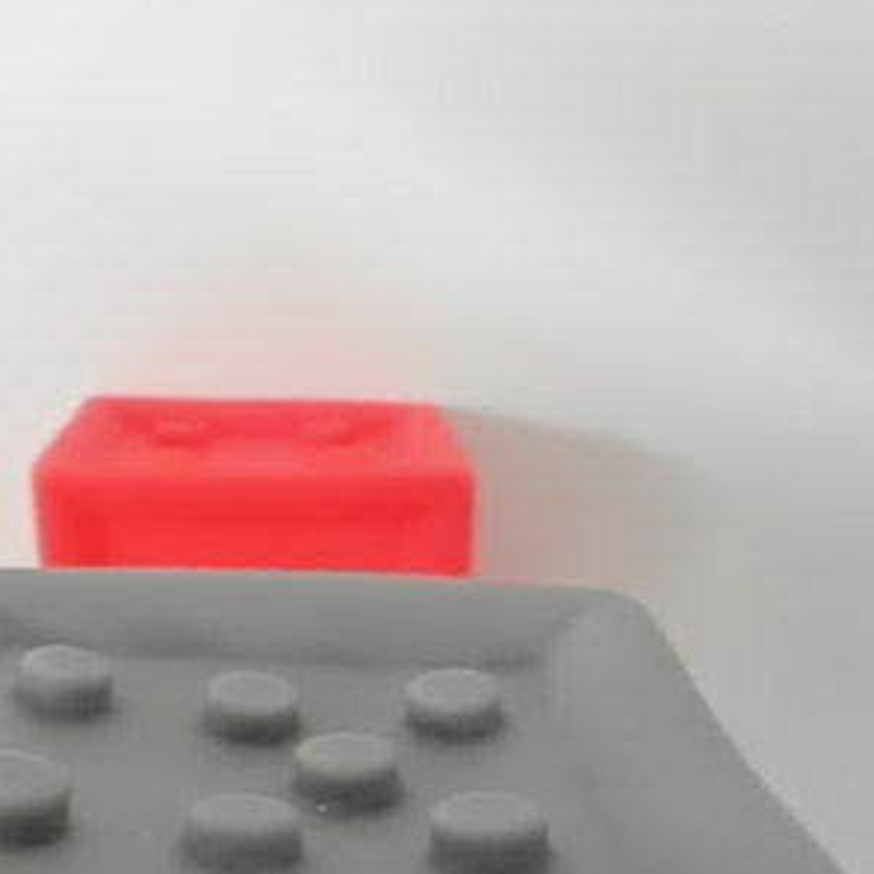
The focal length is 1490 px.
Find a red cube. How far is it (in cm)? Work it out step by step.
Pixel: (199, 482)
Edges: (33, 479), (470, 490)
Apparent span = sqrt((470 - 33)^2 + (490 - 479)^2) = 437 px
Actual span ≈ 5.3 cm
Distance from the camera = focal length * actual span / apparent span = 1490 * 5.3 / 437 = 18.1 cm
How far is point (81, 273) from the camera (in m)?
0.224
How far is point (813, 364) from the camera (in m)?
0.227
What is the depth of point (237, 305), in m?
0.225
